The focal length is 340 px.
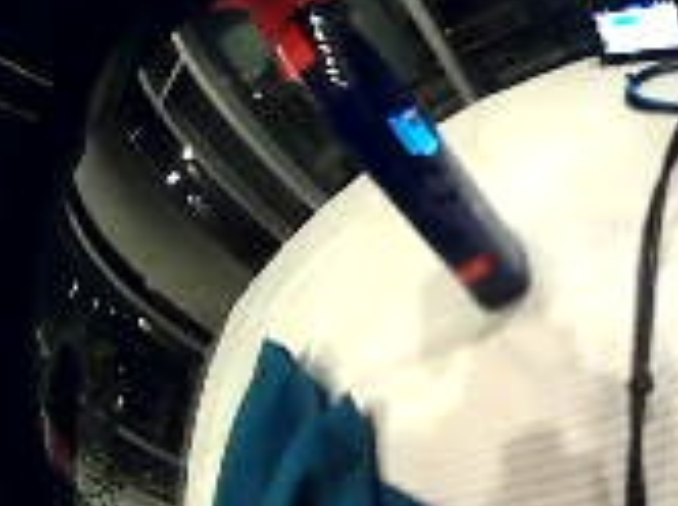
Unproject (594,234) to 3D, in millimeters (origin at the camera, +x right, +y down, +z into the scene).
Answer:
(154, -18, 167)

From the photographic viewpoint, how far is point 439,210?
168mm

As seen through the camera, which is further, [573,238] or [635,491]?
[573,238]

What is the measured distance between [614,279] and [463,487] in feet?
0.470

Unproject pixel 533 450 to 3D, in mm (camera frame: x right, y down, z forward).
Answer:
(80, 92, 116)

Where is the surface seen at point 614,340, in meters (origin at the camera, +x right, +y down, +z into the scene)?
(0.126, 0.040, 0.114)

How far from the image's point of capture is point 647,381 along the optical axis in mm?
86

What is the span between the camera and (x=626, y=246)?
141mm

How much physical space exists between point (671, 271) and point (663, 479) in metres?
0.111

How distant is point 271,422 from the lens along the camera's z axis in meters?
0.287

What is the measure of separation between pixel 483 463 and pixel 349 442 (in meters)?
0.110

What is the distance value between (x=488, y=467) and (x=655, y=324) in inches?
4.45

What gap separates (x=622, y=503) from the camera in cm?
6.9

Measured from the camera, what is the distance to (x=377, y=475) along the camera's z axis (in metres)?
0.191

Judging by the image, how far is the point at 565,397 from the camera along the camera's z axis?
0.389 feet

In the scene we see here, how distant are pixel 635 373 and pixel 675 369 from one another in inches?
0.79

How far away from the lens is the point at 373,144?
15.9 cm

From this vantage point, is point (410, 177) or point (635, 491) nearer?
point (635, 491)

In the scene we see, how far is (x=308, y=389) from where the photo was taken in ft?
0.987

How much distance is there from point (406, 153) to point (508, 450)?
0.153 meters
